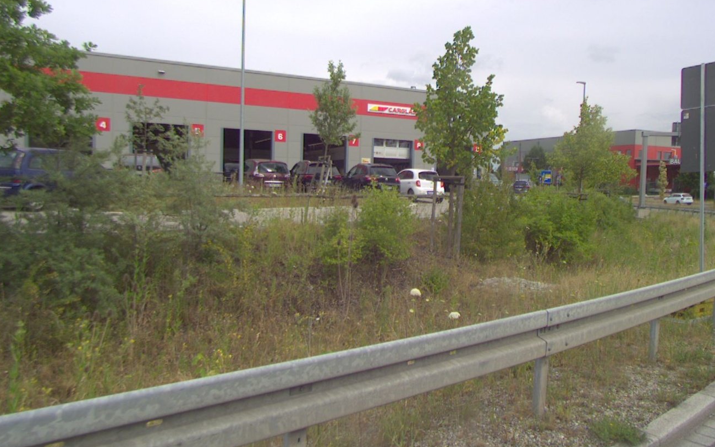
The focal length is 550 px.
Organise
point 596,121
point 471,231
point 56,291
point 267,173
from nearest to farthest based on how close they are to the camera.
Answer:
1. point 56,291
2. point 471,231
3. point 596,121
4. point 267,173

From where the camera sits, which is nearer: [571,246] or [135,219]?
[135,219]

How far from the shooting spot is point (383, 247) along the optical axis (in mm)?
11033

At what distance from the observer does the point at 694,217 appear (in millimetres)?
35804

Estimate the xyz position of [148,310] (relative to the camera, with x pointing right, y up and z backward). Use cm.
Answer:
(-334, -135, -900)

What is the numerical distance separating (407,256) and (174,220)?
17.4ft

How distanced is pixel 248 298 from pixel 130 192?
256 centimetres

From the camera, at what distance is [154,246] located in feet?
30.5

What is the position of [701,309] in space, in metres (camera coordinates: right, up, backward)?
(4.46, -1.08, -6.88)

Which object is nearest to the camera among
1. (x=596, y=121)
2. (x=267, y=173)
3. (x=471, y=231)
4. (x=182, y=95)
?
(x=471, y=231)

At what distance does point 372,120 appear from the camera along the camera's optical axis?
121 feet

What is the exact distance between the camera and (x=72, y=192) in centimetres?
871

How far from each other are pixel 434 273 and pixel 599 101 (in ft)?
41.9

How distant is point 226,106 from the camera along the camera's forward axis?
3326 centimetres

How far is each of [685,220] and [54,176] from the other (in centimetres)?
4161

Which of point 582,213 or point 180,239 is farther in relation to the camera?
point 582,213

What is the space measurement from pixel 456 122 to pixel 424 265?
10.6 ft

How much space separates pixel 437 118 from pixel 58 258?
7.85m

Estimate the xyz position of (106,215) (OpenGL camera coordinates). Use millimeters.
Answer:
(-3832, 121, -8564)

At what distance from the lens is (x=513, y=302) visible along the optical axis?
10192 mm

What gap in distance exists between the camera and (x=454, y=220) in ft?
42.3

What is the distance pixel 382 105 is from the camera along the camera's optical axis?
121 feet

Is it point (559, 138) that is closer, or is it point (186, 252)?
point (186, 252)
